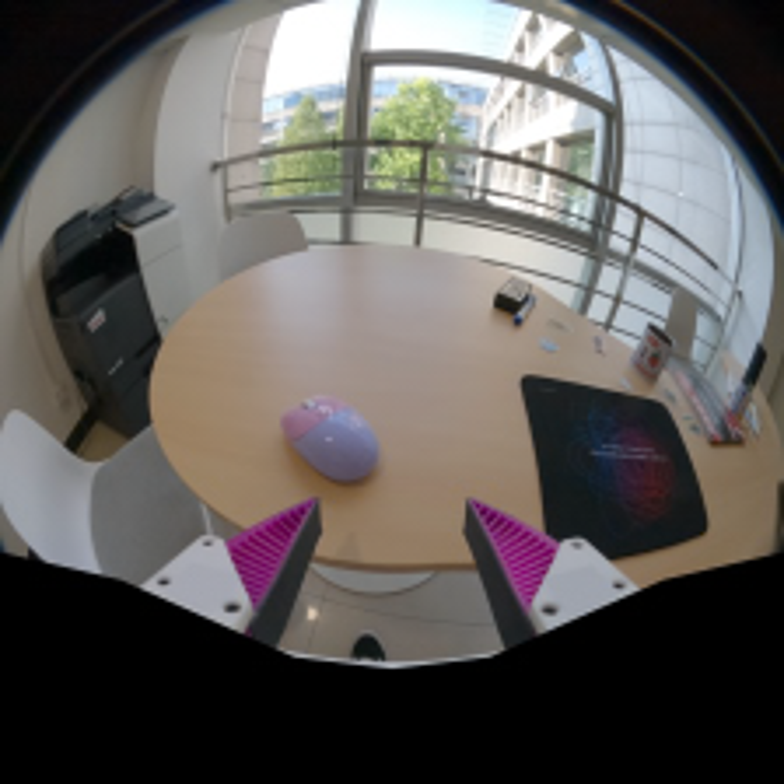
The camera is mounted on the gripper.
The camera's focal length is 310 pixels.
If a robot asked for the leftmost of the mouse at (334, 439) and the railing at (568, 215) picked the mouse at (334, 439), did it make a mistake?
no
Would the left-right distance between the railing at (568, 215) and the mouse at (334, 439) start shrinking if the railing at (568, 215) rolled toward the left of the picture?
yes
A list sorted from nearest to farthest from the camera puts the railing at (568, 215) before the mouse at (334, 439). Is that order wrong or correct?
wrong
